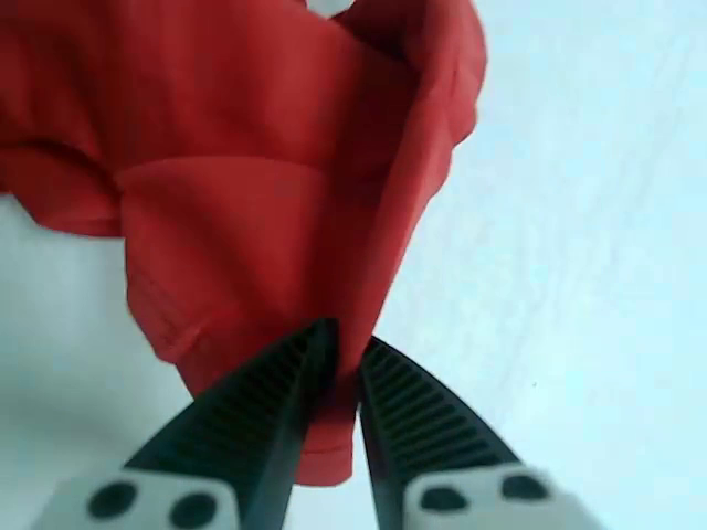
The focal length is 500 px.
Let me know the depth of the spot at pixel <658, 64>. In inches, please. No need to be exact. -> 8
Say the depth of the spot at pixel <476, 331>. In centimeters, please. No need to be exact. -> 23
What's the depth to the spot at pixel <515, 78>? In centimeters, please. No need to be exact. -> 21
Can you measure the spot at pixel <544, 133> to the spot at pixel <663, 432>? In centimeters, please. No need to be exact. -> 16
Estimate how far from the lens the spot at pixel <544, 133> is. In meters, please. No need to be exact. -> 0.21
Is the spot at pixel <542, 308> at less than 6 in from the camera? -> no
